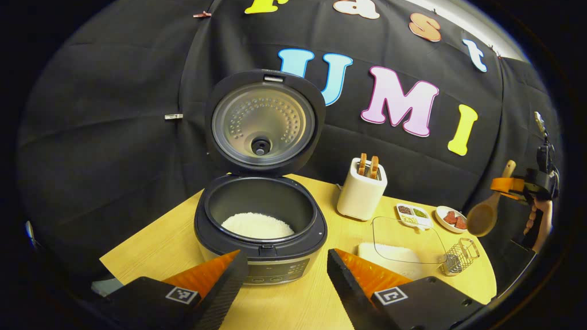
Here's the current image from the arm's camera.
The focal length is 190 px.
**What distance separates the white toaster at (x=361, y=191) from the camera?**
52 centimeters.

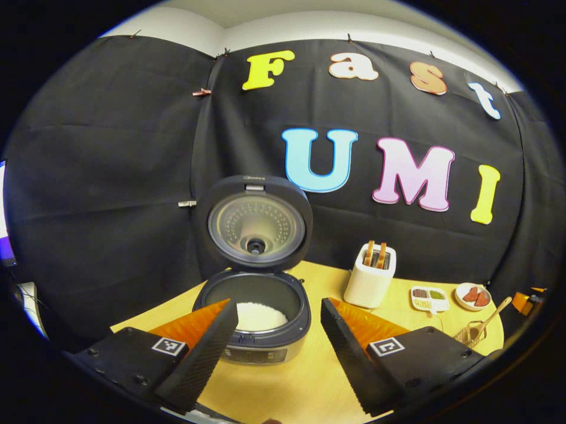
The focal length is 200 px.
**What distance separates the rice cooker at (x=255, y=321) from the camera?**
37 centimeters.

